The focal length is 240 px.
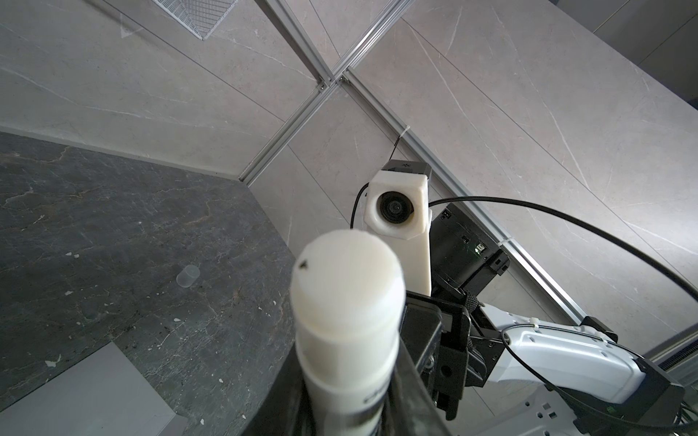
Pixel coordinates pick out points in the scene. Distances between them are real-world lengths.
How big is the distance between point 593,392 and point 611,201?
0.47 m

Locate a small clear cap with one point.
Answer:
(188, 275)

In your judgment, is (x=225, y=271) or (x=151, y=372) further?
(x=225, y=271)

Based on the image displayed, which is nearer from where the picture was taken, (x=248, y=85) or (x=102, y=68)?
(x=102, y=68)

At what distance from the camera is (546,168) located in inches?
23.52

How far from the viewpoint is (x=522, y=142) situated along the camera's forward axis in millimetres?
617

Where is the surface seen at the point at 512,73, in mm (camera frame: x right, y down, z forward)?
(425, -321, 630)

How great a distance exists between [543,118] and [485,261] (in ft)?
1.93

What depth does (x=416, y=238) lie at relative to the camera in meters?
0.14

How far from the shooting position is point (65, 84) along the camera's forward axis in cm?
38.1

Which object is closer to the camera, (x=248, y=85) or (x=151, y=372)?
(x=151, y=372)

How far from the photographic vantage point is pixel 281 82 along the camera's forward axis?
66.9 centimetres

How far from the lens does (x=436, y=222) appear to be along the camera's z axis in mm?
228

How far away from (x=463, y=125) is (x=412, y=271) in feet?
2.06

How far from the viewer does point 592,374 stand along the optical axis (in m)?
0.27

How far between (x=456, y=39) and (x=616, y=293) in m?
0.70

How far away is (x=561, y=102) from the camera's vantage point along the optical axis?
59.4 centimetres

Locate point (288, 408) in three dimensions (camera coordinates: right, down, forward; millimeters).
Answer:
(-15, 49, 63)
